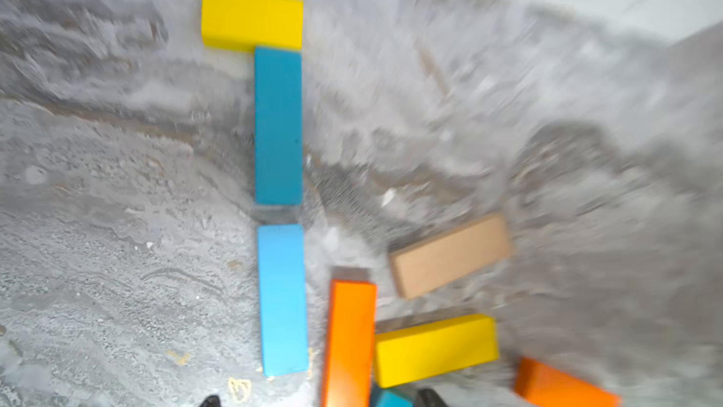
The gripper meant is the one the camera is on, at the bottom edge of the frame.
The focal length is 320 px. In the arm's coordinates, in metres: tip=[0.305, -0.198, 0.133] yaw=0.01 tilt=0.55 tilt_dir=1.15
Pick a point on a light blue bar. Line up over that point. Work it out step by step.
Light blue bar: pixel (283, 297)
Where the gripper would land: (278, 314)
Error right in the picture ≈ 0.003 m
Error up in the picture ≈ 0.009 m
Picture right, in the arm's axes = (cos(yaw), sin(yaw)) = (cos(0.01), sin(0.01)) = (1.000, 0.010)
Picture up, in the arm's axes = (-sin(yaw), cos(yaw)) = (-0.010, 1.000)
Move = error right × picture right + error up × picture up = 0.003 × (1.000, 0.010) + 0.009 × (-0.010, 1.000) = (0.003, 0.009) m
Target = tip + move = (0.305, -0.198) + (0.003, 0.009) = (0.308, -0.189) m
Distance to move = √(0.003² + 0.009²) = 0.009 m
Lined up before the move (within 0.02 m)? 0.009 < 0.02, so yes
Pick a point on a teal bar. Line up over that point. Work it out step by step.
Teal bar: pixel (278, 125)
Where the gripper would land: (278, 314)
Error right in the picture ≈ 0.000 m
Error up in the picture ≈ 0.106 m
Picture right, in the arm's axes = (cos(yaw), sin(yaw)) = (cos(0.01), sin(0.01)) = (1.000, 0.010)
Picture up, in the arm's axes = (-sin(yaw), cos(yaw)) = (-0.010, 1.000)
Move = error right × picture right + error up × picture up = 0.000 × (1.000, 0.010) + 0.106 × (-0.010, 1.000) = (-0.001, 0.106) m
Target = tip + move = (0.305, -0.198) + (-0.001, 0.106) = (0.304, -0.092) m
Distance to move = √((-0.001)² + 0.106²) = 0.106 m
Lined up before the move (within 0.02 m)? 0.106 ≥ 0.02, so no
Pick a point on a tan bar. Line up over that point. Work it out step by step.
Tan bar: pixel (448, 255)
Where the gripper would land: (278, 314)
Error right in the picture ≈ 0.115 m
Error up in the picture ≈ 0.031 m
Picture right, in the arm's axes = (cos(yaw), sin(yaw)) = (cos(0.01), sin(0.01)) = (1.000, 0.010)
Picture up, in the arm's axes = (-sin(yaw), cos(yaw)) = (-0.010, 1.000)
Move = error right × picture right + error up × picture up = 0.115 × (1.000, 0.010) + 0.031 × (-0.010, 1.000) = (0.115, 0.032) m
Target = tip + move = (0.305, -0.198) + (0.115, 0.032) = (0.420, -0.166) m
Distance to move = √(0.115² + 0.032²) = 0.119 m
Lined up before the move (within 0.02 m)? 0.119 ≥ 0.02, so no
